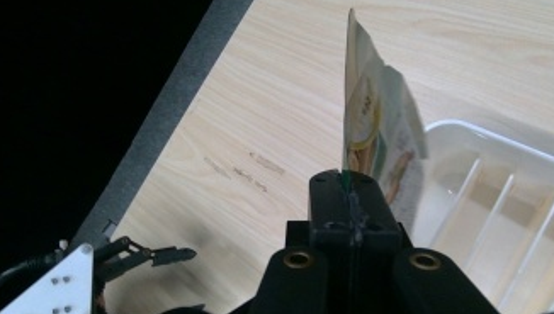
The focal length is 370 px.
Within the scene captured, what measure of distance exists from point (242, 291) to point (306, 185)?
0.125 m

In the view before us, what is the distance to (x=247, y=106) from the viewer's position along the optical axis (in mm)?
423

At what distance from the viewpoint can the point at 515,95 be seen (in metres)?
0.303

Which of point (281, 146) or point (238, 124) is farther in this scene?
point (238, 124)

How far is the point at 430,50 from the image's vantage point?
34.6 centimetres

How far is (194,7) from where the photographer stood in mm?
1016

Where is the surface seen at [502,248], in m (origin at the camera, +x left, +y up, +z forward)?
(-0.179, -0.073, 0.278)

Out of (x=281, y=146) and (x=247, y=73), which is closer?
(x=281, y=146)

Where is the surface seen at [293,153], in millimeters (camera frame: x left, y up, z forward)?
(-17, 3, 381)

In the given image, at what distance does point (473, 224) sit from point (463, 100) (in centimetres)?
11.1

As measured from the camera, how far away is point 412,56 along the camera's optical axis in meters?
0.353

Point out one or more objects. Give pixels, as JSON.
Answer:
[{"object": "flat green-and-white packet", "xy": [376, 121]}]

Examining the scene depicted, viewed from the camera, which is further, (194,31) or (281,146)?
(194,31)

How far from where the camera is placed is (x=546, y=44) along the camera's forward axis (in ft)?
0.990

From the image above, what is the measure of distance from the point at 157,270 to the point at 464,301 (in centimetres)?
41.5

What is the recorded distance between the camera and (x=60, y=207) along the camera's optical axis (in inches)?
38.26

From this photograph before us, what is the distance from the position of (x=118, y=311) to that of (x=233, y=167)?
8.62 inches

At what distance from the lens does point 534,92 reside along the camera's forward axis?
0.975ft
